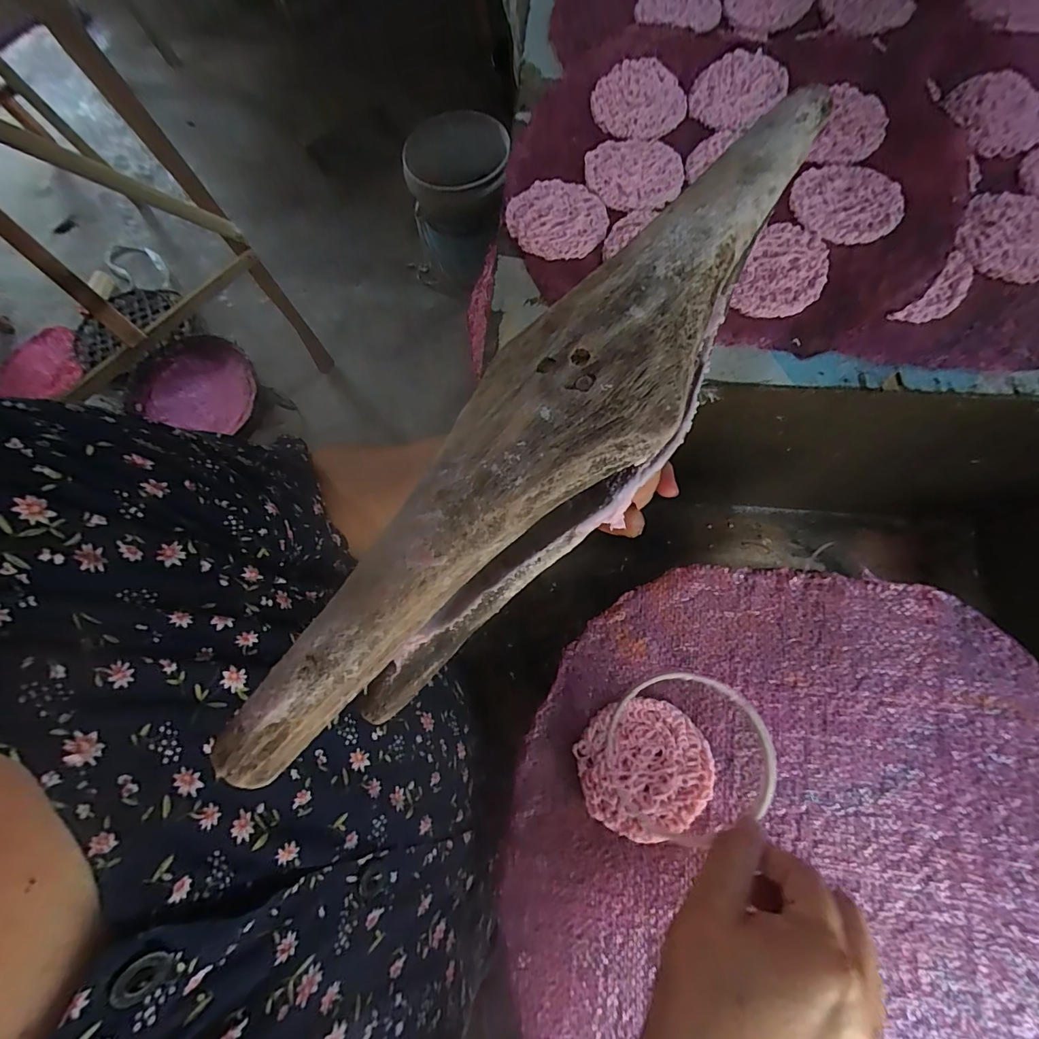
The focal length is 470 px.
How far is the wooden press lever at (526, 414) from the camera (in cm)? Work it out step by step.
Endpoints: (830, 101), (218, 779)
Physical size ≈ 31.8 cm
Size in the image = √((830 − 218)² + (779 − 101)²) = 913 px
Distance from the camera = focal length × physical size ÷ size in the image = 470 × 31.8 ÷ 913 = 16.4 cm
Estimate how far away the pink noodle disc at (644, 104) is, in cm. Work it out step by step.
Endpoints: (590, 98), (686, 98)
Physical size ≈ 8.5 cm
Size in the image = 686 − 590 = 96 px
Distance from the camera = focal length × physical size ÷ size in the image = 470 × 8.5 ÷ 96 = 41.6 cm
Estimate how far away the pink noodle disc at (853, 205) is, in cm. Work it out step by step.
Endpoints: (789, 203), (904, 203)
Physical size ≈ 8.7 cm
Size in the image = 904 − 789 = 115 px
Distance from the camera = focal length × physical size ÷ size in the image = 470 × 8.7 ÷ 115 = 35.6 cm
